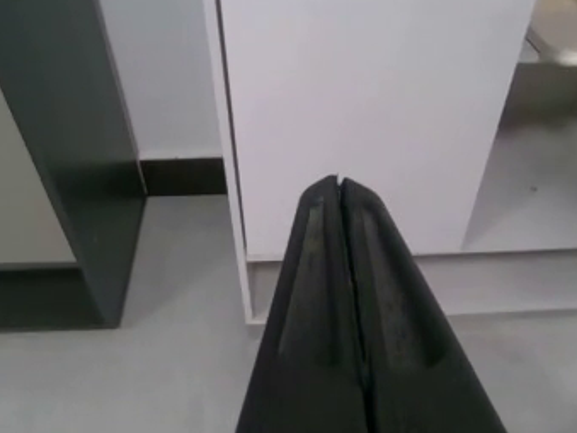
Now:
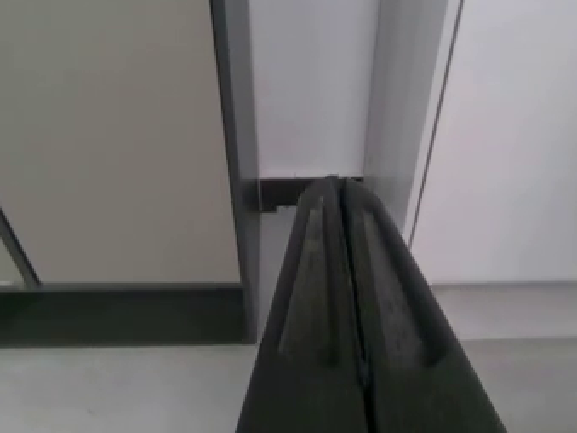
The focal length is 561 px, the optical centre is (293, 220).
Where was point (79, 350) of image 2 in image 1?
out of view
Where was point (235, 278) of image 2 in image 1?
[70, 258]
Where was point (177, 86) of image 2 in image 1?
out of view
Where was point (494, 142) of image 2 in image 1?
[296, 102]
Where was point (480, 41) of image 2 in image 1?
out of view
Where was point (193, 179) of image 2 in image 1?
out of view
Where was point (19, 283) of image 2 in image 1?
out of view
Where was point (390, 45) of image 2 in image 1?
hidden
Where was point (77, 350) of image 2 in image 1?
out of view
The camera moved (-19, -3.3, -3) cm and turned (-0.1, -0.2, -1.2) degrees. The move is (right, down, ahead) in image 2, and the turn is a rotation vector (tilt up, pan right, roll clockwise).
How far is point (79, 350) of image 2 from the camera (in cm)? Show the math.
Match in image 1: out of view, so can't triangulate
Depth ≈ 78.6 cm
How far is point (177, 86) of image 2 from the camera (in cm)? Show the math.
Match in image 1: out of view, so can't triangulate
Depth ≈ 48.6 cm
